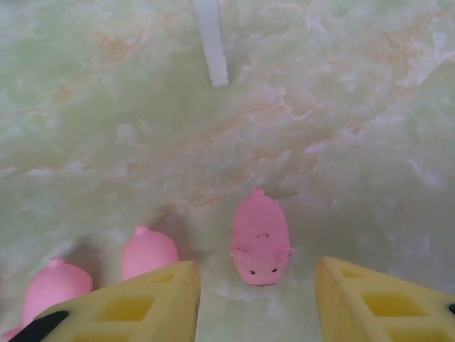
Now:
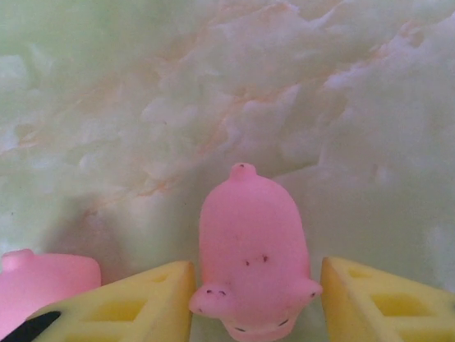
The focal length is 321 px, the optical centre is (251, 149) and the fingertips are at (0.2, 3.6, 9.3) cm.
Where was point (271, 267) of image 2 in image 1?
[270, 240]
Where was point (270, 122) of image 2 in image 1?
[273, 170]
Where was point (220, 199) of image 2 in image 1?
[245, 205]
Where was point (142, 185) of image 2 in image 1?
[199, 200]
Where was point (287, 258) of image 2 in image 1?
[279, 236]
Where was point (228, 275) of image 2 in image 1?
[247, 242]
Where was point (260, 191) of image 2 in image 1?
[266, 202]
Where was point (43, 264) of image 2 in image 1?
[153, 234]
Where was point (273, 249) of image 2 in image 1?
[271, 231]
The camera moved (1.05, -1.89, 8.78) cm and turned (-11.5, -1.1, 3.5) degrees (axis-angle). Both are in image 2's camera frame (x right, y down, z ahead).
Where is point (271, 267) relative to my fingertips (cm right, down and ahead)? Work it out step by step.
In image 1: (270, 240)
Lens distortion: small
With the camera's turn undone = (270, 240) rotated by (11.5, 1.1, -3.5) degrees = (279, 172)
Disparity in y = 172 − 267 = -95 px
Pixels from centre = 172 − 149 = 23 px
Depth = (focal length × move down − pixels from centre × move ahead) / disparity = (321 × (-1.89) − 23 × 8.78) / (-95) = (-606.69 − 201.94) / (-95) = -808.63 / (-95) = 8.5 cm
Right of the camera = (x − centre x) × depth / focal length = (271 − 251) × 8.5 / 321 = 0.5 cm
Down from the camera = (y − centre y) × depth / focal length = (267 − 149) × 8.5 / 321 = 3.1 cm
From the fingertips = (right, down, depth) − fingertips = (0.5, 3.1, 8.5) − (0.2, 3.6, 9.3) = (0.3, -0.5, -0.8) cm
Between the fingers? yes
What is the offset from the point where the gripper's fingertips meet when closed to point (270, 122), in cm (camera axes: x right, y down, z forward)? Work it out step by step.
In image 1: (273, 170)
Lens distortion: small
With the camera's turn undone = (273, 170) rotated by (11.5, 1.1, -3.5) degrees = (279, 104)
Disparity in y = 104 − 122 = -18 px
Pixels from centre = 104 − 149 = -45 px
Depth = (focal length × move down − pixels from centre × move ahead) / disparity = (321 × (-1.89) − (-45) × 8.78) / (-18) = (-606.69 − (-395.1)) / (-18) = -211.59 / (-18) = 11.8 cm
Right of the camera = (x − centre x) × depth / focal length = (270 − 251) × 11.8 / 321 = 0.7 cm
Down from the camera = (y − centre y) × depth / focal length = (122 − 149) × 11.8 / 321 = -1.0 cm
From the fingertips = (right, down, depth) − fingertips = (0.7, -1.0, 11.8) − (0.2, 3.6, 9.3) = (0.5, -4.6, 2.5) cm
Between the fingers? no
